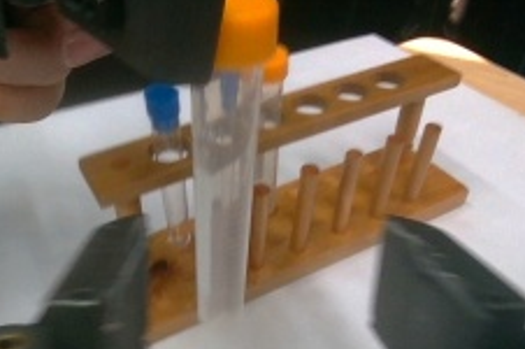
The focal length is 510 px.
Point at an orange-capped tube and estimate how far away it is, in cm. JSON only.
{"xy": [226, 98], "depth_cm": 10.9}
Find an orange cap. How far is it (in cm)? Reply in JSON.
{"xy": [249, 24], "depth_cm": 9.9}
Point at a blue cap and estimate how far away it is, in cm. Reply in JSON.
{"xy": [163, 98], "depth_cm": 22.8}
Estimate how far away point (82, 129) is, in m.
0.441
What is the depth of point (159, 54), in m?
0.097
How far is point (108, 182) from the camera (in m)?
0.244
